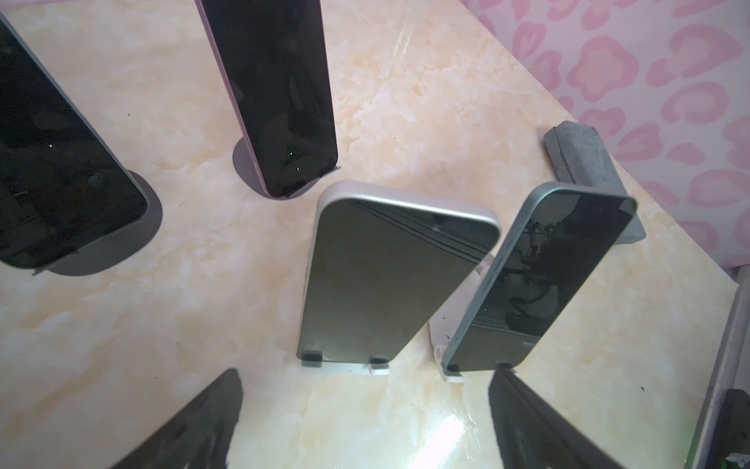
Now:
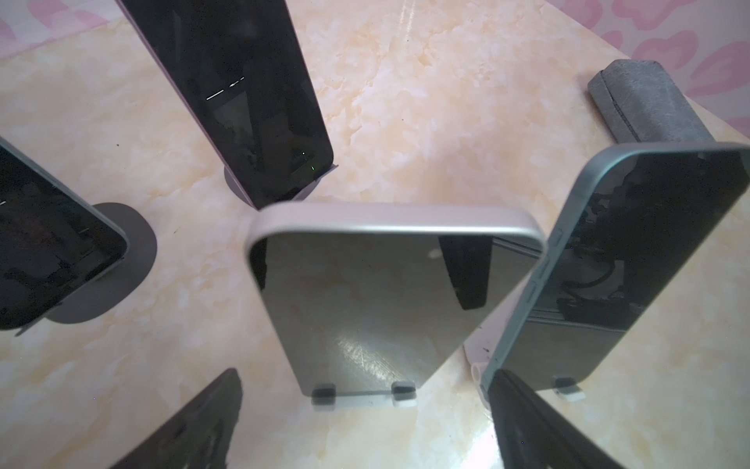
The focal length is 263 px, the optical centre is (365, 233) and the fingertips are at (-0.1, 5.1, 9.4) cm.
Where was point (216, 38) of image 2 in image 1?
[266, 44]
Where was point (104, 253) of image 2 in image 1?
[124, 212]
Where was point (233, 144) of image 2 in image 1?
[257, 133]
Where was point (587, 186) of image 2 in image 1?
[531, 207]
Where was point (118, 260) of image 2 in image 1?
[137, 220]
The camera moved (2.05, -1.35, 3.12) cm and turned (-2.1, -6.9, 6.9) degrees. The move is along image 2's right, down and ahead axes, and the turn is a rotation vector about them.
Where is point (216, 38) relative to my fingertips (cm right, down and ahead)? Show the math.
Same point in image 1: (266, 44)
Lens distortion: small
Corrected for the turn = (266, 44) rotated by (2.1, 6.9, -6.9) degrees = (277, 49)
Parallax in x = 277 − 216 = 61 px
Pixels from centre = 277 − 365 = -88 px
Depth = (focal length × move right − pixels from centre × move ahead) / parallax = (263 × 2.05 − (-88) × 3.12) / 61 = (539.15 − (-274.56)) / 61 = 813.71 / 61 = 13.3 cm
Right of the camera ≈ -7.5 cm
Down from the camera ≈ -9.3 cm
Offset = (right, down, depth) − fingertips = (-7.5, -9.3, 13.3) − (-0.1, 5.1, 9.4) = (-7.4, -14.4, 3.9) cm
Between the fingers? no
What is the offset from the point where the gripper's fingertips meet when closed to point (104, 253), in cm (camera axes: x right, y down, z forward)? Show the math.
Same point in image 1: (124, 212)
Lens distortion: small
Corrected for the turn = (124, 212) rotated by (2.1, 6.9, -6.9) degrees = (175, 229)
Parallax in x = 175 − 104 = 71 px
Pixels from centre = 175 − 365 = -190 px
Depth = (focal length × move right − pixels from centre × move ahead) / parallax = (263 × 2.05 − (-190) × 3.12) / 71 = (539.15 − (-592.8)) / 71 = 1131.95 / 71 = 15.9 cm
Right of the camera = (x − centre x) × depth / focal length = (104 − 365) × 15.9 / 263 = -15.8 cm
Down from the camera = (y − centre y) × depth / focal length = (253 − 233) × 15.9 / 263 = 1.2 cm
Offset = (right, down, depth) − fingertips = (-15.8, 1.2, 15.9) − (-0.1, 5.1, 9.4) = (-15.7, -3.9, 6.5) cm
Between the fingers? no
